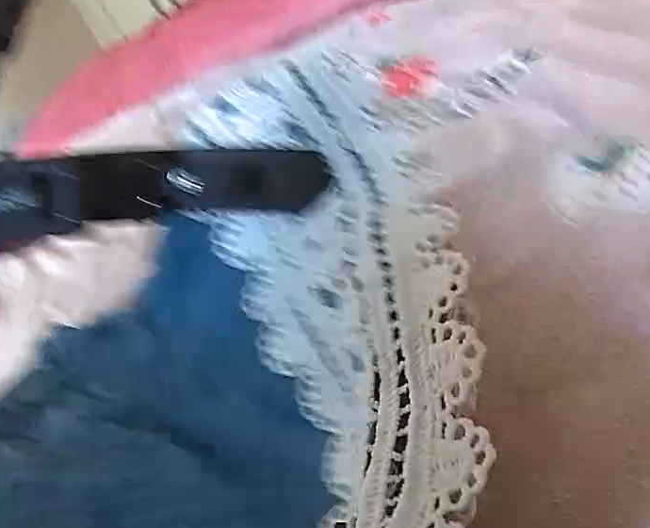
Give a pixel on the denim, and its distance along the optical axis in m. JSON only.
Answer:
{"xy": [112, 487], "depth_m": 0.207}

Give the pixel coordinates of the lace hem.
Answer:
(425, 381)

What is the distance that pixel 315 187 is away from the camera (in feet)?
0.52

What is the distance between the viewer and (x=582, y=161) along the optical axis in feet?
0.79

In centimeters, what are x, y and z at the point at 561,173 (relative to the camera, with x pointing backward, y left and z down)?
(-24.1, -10.3, -4.4)

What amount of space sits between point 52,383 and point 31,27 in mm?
3262

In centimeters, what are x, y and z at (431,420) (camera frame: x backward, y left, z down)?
(-9.9, -1.9, 2.7)

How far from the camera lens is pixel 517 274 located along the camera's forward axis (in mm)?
198

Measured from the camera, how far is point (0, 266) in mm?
680

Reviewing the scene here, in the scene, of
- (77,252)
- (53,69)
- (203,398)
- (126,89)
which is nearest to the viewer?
(203,398)

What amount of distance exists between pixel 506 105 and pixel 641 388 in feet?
0.76

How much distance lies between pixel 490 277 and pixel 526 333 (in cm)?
3.5

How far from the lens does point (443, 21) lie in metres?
0.54

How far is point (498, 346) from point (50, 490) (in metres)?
0.20

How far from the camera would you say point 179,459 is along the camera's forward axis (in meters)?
0.20

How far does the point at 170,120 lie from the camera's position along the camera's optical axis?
736 mm

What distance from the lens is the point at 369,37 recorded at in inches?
23.56

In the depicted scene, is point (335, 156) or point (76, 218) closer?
point (76, 218)

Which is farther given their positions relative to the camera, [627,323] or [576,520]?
[627,323]
